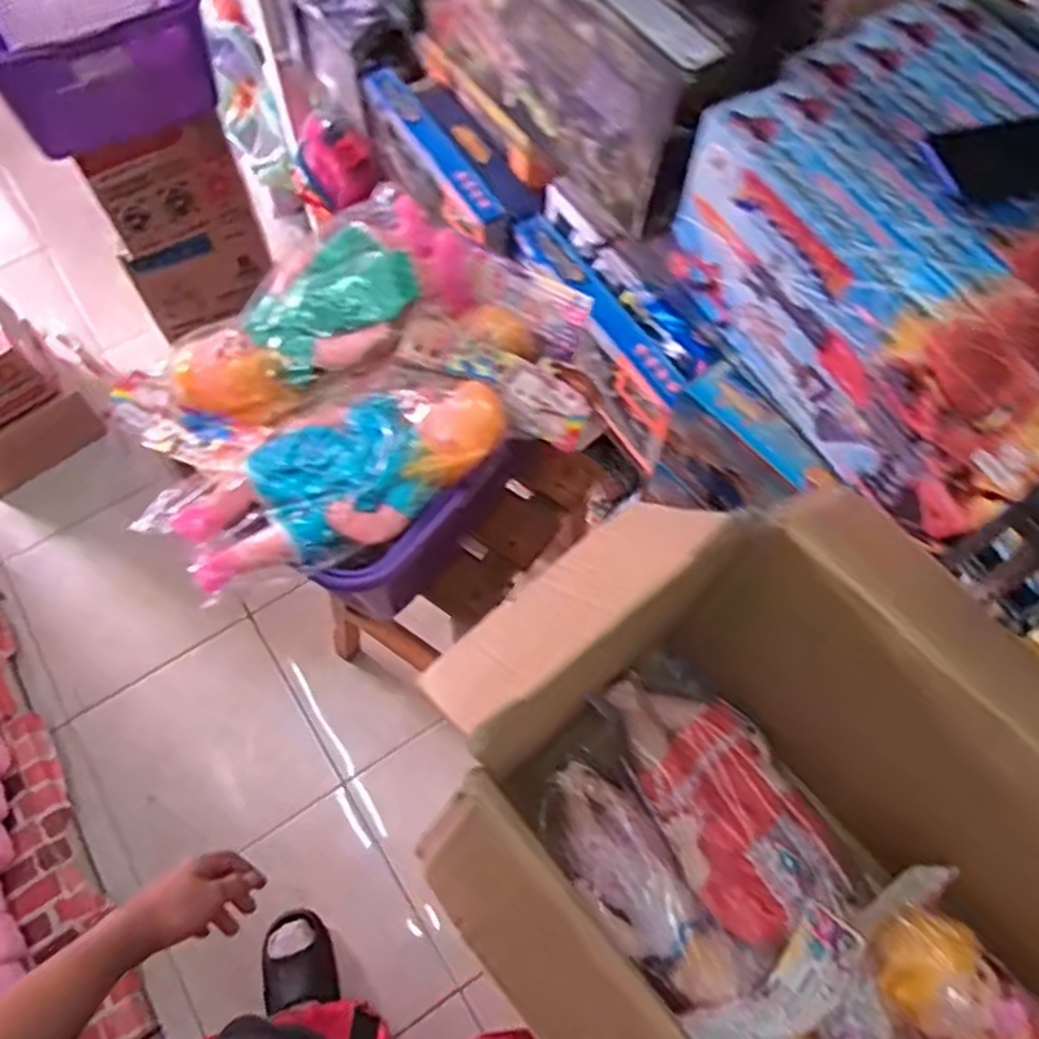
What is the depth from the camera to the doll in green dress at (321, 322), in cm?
82.1
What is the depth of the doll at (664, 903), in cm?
77.1
